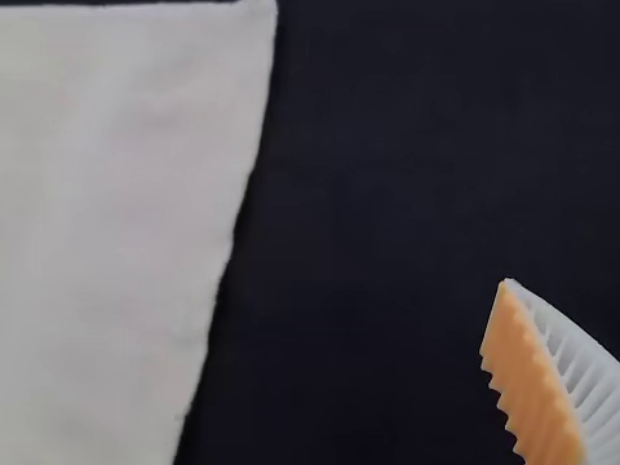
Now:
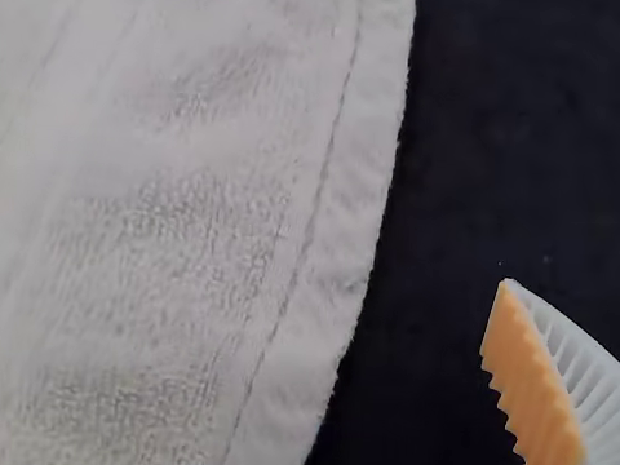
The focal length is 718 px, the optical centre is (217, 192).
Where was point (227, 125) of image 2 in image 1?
[179, 97]
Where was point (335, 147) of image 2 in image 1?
[234, 99]
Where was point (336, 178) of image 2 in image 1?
[235, 113]
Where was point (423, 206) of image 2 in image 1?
[281, 121]
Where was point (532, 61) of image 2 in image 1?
[344, 44]
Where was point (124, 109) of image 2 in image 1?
[124, 96]
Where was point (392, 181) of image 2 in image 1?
[264, 112]
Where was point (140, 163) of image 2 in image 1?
[135, 120]
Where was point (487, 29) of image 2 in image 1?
[318, 31]
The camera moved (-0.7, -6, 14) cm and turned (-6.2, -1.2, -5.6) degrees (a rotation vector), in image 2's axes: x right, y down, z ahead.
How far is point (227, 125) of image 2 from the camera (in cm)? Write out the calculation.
In image 1: (179, 97)
Lens distortion: small
Corrected for the turn = (179, 97) rotated by (6.2, 1.2, 5.6) degrees = (207, 14)
Parallax in y = 14 − 125 = -111 px
Pixels from centre = 14 − 192 = -178 px
Depth = (focal length × move down − pixels from centre × move ahead) ÷ parallax = (718 × (-6) − (-178) × 14) ÷ (-111) = (-4308 − (-2492)) ÷ (-111) = -1816 ÷ (-111) = 16.4 cm
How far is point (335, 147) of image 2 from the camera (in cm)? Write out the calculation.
In image 1: (234, 99)
Lens distortion: small
Corrected for the turn = (234, 99) rotated by (6.2, 1.2, 5.6) degrees = (263, 21)
Parallax in y = 21 − 147 = -126 px
Pixels from centre = 21 − 192 = -171 px
Depth = (focal length × move down − pixels from centre × move ahead) ÷ parallax = (718 × (-6) − (-171) × 14) ÷ (-126) = (-4308 − (-2394)) ÷ (-126) = -1914 ÷ (-126) = 15.2 cm
